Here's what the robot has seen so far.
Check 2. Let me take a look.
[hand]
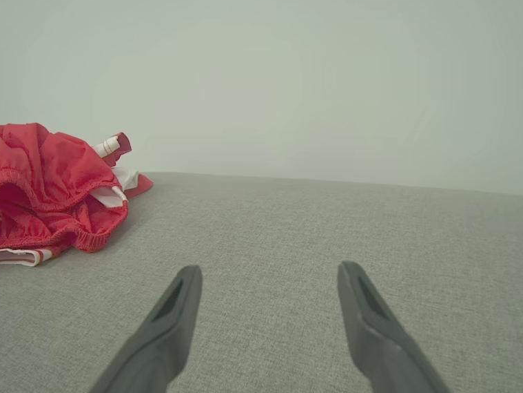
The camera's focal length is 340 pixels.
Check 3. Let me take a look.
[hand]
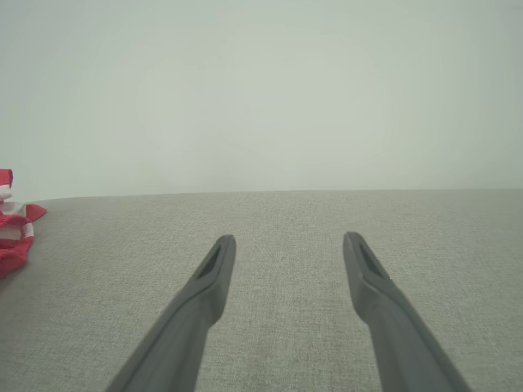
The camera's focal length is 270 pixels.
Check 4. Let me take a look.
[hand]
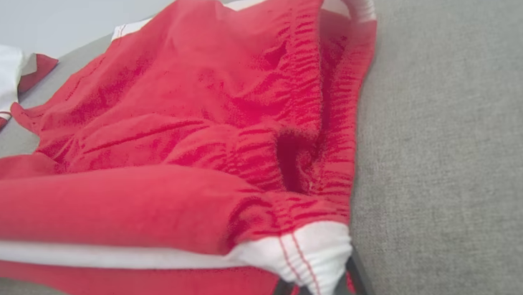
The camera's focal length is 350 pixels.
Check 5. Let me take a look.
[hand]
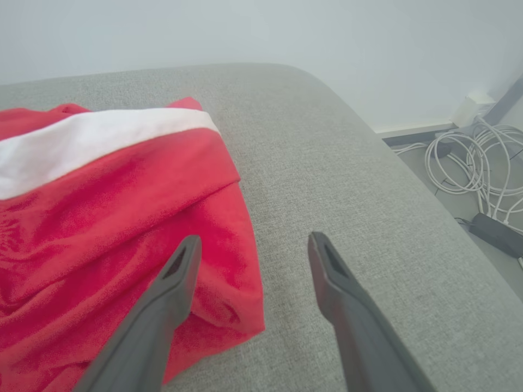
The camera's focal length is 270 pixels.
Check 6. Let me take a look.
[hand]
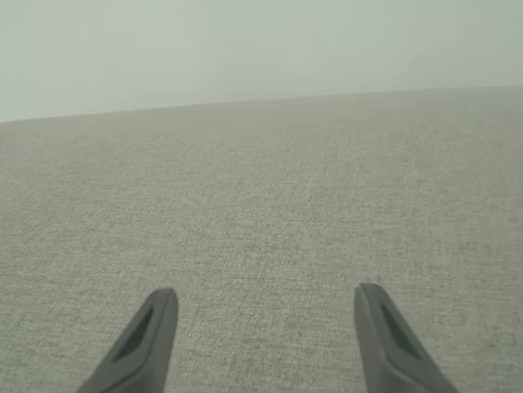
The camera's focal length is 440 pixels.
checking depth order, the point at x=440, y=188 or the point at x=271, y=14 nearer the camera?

point at x=440, y=188

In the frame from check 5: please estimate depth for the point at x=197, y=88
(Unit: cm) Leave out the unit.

26.7

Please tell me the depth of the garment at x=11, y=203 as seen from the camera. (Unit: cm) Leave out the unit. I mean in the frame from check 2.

34.1

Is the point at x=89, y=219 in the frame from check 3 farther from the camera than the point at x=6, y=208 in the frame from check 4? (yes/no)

Yes.

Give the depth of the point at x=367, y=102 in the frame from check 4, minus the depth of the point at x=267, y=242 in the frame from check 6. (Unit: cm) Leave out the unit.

-3.7

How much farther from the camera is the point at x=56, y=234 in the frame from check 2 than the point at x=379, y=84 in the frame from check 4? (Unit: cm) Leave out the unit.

14.9

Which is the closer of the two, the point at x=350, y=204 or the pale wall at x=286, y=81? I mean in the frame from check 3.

point at x=350, y=204

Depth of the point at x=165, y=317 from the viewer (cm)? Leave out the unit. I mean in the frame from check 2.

8.2

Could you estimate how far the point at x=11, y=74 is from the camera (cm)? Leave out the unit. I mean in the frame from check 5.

37.8

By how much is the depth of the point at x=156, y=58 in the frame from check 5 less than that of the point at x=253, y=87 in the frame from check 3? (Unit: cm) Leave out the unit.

10.7

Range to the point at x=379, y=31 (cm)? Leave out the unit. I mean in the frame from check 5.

49.5

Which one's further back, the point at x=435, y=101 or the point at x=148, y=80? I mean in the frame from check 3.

point at x=148, y=80

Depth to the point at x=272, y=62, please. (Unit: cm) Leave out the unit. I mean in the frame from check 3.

50.7

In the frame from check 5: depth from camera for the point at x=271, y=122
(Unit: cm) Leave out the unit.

25.0

